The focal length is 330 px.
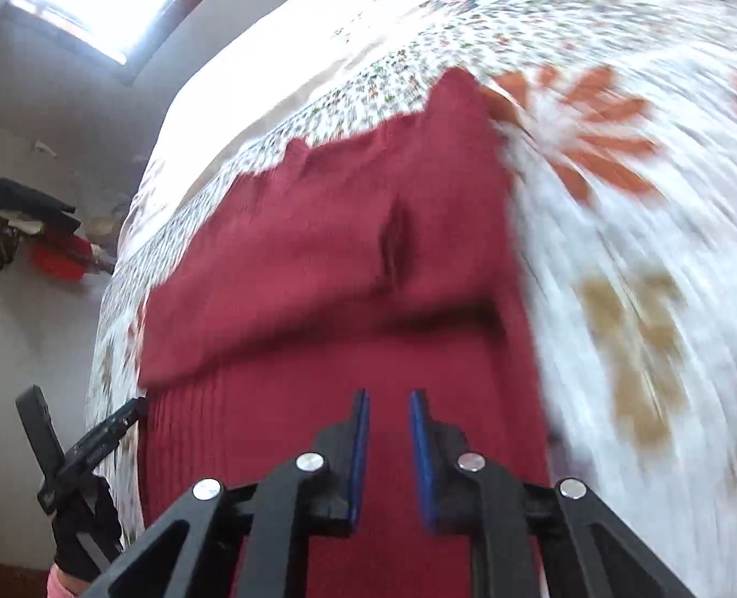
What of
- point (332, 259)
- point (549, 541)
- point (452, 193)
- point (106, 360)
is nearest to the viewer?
point (549, 541)

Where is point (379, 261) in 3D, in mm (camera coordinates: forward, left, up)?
(202, -6, 23)

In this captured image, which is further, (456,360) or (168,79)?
(168,79)

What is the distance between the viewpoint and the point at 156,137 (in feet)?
5.863

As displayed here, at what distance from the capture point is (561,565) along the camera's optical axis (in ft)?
0.147

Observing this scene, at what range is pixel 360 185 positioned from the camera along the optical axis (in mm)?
252

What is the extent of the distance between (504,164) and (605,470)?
0.572 feet

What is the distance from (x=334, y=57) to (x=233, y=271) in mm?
387

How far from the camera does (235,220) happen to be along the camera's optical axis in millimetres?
365

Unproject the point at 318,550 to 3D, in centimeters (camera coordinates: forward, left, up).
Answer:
(16.9, 3.5, -16.0)

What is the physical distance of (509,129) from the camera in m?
0.185

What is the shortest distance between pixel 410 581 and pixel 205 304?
0.300 metres

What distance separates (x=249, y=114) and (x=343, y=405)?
561 millimetres

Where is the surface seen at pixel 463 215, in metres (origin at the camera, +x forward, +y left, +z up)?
(0.165, -0.049, 0.044)

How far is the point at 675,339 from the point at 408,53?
36.8 centimetres

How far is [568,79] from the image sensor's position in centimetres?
17.1

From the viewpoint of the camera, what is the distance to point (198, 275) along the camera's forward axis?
34.9cm

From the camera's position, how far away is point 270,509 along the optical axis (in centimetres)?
6.0

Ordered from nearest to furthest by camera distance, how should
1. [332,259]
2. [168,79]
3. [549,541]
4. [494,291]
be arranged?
[549,541] → [494,291] → [332,259] → [168,79]

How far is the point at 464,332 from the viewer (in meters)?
0.161

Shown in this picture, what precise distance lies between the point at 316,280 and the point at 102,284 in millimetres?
2460

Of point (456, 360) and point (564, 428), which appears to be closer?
point (564, 428)

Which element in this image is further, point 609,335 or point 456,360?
point 456,360
